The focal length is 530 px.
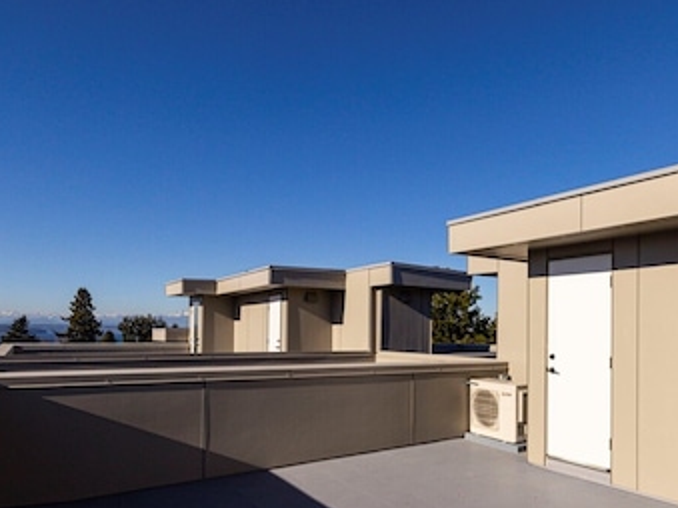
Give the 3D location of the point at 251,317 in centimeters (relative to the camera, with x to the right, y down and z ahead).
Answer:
(-239, 191, 1579)

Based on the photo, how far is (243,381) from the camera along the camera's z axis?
219 inches

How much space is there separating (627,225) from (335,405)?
3627 millimetres

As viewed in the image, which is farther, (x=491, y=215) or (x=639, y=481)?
(x=491, y=215)

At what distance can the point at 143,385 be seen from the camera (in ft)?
16.9

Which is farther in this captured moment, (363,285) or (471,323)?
(471,323)

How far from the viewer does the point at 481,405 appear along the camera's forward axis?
21.2 feet

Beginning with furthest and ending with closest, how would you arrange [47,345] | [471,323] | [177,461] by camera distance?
[471,323]
[47,345]
[177,461]

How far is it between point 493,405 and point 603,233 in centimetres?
269

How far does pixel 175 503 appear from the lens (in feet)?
15.1

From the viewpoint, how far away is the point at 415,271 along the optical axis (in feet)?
37.8

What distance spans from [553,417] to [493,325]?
1857 centimetres

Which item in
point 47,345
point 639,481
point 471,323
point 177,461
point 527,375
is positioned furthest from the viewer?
point 471,323

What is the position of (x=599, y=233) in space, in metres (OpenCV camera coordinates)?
(2.45, -0.19, 4.70)

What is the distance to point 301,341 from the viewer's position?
13.3 metres

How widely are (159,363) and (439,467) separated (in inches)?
175

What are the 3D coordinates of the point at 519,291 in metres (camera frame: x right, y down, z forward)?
(2.46, 0.52, 6.88)

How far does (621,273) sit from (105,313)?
48764 millimetres

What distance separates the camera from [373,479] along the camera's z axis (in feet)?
16.6

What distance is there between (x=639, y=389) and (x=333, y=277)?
9.29m

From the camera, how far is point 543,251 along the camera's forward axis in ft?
18.6

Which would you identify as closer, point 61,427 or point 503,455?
point 61,427

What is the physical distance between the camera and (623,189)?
4.33 m
